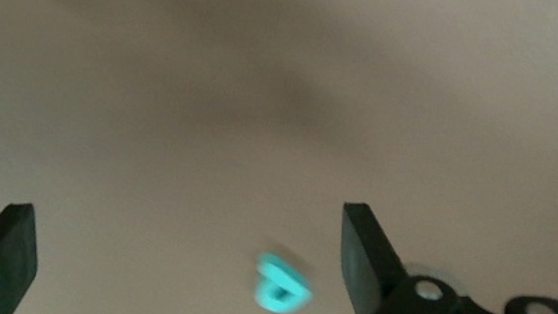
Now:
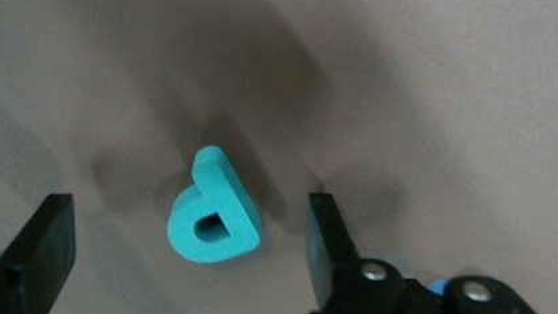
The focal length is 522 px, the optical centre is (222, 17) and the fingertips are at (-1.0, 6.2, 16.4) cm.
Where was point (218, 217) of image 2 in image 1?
[282, 288]
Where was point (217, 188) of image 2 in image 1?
[276, 275]
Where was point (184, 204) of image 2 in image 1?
[260, 284]
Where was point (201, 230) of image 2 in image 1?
[275, 295]
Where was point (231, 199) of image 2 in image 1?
[285, 278]
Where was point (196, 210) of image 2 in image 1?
[268, 286]
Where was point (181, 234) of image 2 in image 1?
[263, 298]
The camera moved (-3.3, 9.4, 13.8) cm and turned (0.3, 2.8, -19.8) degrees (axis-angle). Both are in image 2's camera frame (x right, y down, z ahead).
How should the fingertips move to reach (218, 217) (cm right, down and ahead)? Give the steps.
Same point in image 1: (282, 288)
Lens distortion: small
Without the rotation = (282, 288) rotated by (-0.3, -2.8, 19.8) degrees = (161, 291)
Shift in y = 291 − 217 = 74 px
Pixels from centre = 291 − 17 = 274 px
Depth = (focal length × move down − pixels from centre × move ahead) ÷ shift = (522 × 9.4 − 274 × 13.8) ÷ 74 = (4906.8 − 3781.2) ÷ 74 = 1125.6 ÷ 74 = 15.2 cm
Right of the camera = (x − centre x) × depth ÷ focal length = (218 − 222) × 15.2 ÷ 522 = -0.1 cm
Down from the camera = (y − centre y) × depth ÷ focal length = (217 − 17) × 15.2 ÷ 522 = 5.8 cm
Offset = (right, down, depth) − fingertips = (-0.1, 5.8, 15.2) − (-1.0, 6.2, 16.4) = (0.9, -0.4, -1.2) cm
Between the fingers? yes
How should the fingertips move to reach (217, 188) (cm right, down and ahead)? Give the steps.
Same point in image 1: (276, 275)
Lens distortion: small
Without the rotation = (276, 275) rotated by (-0.3, -2.8, 19.8) degrees = (160, 277)
Shift in y = 277 − 188 = 89 px
Pixels from centre = 277 − 17 = 260 px
Depth = (focal length × move down − pixels from centre × move ahead) ÷ shift = (522 × 9.4 − 260 × 13.8) ÷ 89 = (4906.8 − 3588) ÷ 89 = 1318.8 ÷ 89 = 14.8 cm
Right of the camera = (x − centre x) × depth ÷ focal length = (217 − 222) × 14.8 ÷ 522 = -0.1 cm
Down from the camera = (y − centre y) × depth ÷ focal length = (188 − 17) × 14.8 ÷ 522 = 4.8 cm
Offset = (right, down, depth) − fingertips = (-0.1, 4.8, 14.8) − (-1.0, 6.2, 16.4) = (0.9, -1.4, -1.6) cm
Between the fingers? maybe
